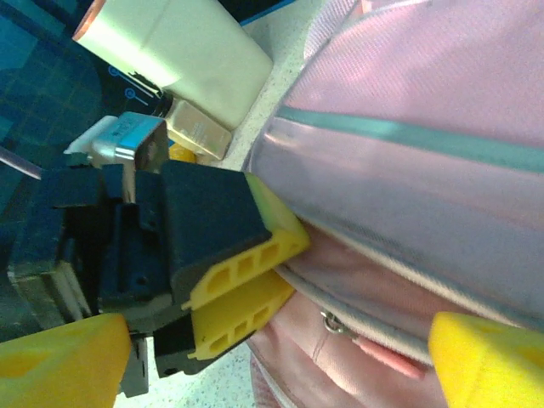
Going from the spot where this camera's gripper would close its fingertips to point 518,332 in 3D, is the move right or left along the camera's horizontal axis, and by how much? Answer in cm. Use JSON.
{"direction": "right", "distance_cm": 5.5}

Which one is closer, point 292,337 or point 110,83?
point 292,337

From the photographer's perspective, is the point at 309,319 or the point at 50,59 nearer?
the point at 309,319

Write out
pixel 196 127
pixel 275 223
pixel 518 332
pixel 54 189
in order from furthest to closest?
1. pixel 196 127
2. pixel 275 223
3. pixel 54 189
4. pixel 518 332

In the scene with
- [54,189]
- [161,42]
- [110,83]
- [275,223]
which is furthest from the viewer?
[110,83]

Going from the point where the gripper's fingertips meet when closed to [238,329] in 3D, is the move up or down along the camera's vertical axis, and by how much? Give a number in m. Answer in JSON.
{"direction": "down", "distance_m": 0.021}

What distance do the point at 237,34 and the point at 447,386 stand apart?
1.406 ft

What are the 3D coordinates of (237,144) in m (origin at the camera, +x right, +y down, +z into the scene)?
(-0.047, -0.083, 0.434)

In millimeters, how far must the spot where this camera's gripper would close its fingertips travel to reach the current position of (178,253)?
38

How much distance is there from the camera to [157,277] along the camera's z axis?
103mm

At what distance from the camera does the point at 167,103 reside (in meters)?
0.386

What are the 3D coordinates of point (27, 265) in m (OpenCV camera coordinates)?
(-0.061, 0.014, 0.082)

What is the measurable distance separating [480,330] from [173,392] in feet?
1.064

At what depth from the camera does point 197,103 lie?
406 millimetres

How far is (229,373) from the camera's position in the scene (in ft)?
0.937

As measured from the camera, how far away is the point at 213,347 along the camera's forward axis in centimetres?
14.5

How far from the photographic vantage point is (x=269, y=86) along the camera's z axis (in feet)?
1.450

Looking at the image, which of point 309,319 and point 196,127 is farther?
point 196,127

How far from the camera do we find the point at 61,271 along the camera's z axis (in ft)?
0.283

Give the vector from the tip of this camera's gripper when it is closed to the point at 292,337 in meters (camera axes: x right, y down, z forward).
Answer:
(0.008, 0.027, 0.064)

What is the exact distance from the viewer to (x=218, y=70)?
1.336 feet

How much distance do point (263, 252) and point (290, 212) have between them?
2.8 cm

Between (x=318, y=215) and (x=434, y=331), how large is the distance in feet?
0.255

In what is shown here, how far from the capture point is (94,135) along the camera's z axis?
177mm

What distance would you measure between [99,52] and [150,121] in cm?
24.8

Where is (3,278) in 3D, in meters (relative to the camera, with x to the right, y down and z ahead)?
(-0.086, 0.023, 0.105)
